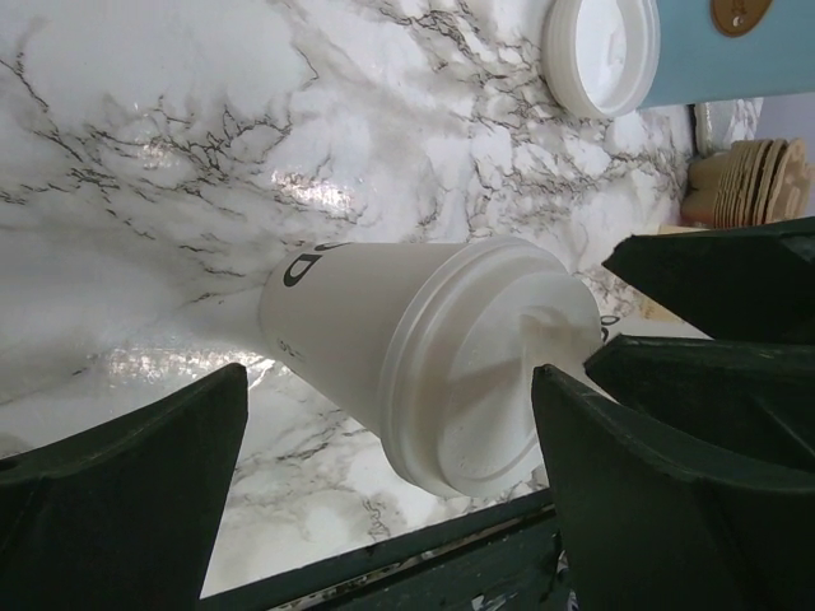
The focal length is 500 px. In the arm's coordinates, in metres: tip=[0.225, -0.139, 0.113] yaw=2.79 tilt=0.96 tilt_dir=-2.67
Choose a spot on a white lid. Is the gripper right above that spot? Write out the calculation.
White lid: pixel (601, 43)
Spot straight below the gripper: (389, 374)
Error right in the picture ≈ 0.260 m
Error up in the picture ≈ 0.154 m
Picture right, in the arm's axes = (cos(yaw), sin(yaw)) = (cos(2.79), sin(2.79)) = (-0.939, 0.344)
Picture up, in the arm's axes = (-sin(yaw), cos(yaw)) = (-0.344, -0.939)
Move = error right · picture right + error up · picture up = 0.260 · (-0.939, 0.344) + 0.154 · (-0.344, -0.939) = (-0.297, -0.055) m
New position = tip + move = (0.225, -0.139) + (-0.297, -0.055) = (-0.072, -0.194) m
Distance to move = √((-0.297)² + (-0.055)²) = 0.302 m
Lined up (within 0.02 m)? 0.302 ≥ 0.02, so no
